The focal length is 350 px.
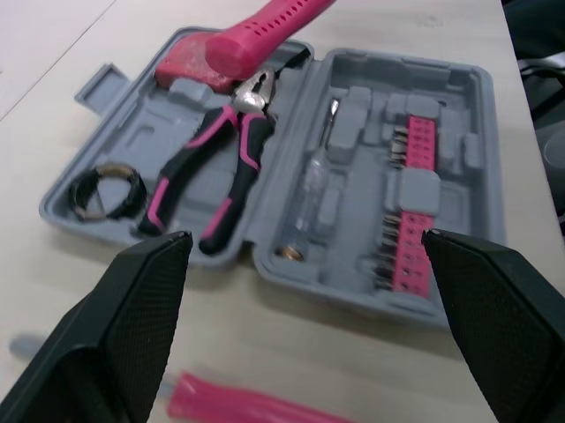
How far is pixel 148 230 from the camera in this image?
7.22 inches

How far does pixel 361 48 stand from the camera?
0.289 meters

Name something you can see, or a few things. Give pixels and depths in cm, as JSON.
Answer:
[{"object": "pliers", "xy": [250, 145], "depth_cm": 21.3}]

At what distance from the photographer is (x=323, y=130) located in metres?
0.224

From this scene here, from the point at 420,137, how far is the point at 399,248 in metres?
0.081

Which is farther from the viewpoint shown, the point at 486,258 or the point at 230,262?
the point at 230,262

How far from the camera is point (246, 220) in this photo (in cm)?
18.6

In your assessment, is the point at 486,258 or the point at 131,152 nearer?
the point at 486,258

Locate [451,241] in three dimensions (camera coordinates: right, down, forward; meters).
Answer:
(0.041, 0.007, 0.085)

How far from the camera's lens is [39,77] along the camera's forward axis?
29.2 centimetres

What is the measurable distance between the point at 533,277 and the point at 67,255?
21.3 centimetres

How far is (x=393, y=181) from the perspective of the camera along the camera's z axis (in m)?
0.198

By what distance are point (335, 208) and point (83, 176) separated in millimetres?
149

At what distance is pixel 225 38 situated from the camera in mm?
143

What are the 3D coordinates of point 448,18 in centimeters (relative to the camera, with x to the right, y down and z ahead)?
(14.9, -17.6, 31.2)

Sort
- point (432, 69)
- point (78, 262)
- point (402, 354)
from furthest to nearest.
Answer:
point (432, 69) > point (78, 262) > point (402, 354)

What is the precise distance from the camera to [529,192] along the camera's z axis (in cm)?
20.3

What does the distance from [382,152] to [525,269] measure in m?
0.157
